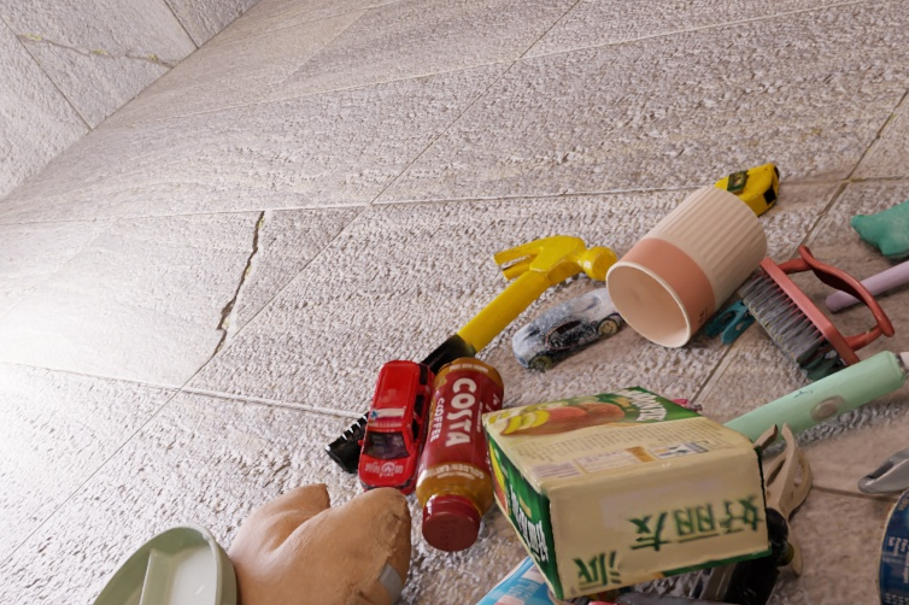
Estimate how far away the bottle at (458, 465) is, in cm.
83.4
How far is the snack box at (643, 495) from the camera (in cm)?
64.5
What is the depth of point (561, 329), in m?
0.91
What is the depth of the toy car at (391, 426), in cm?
88.6
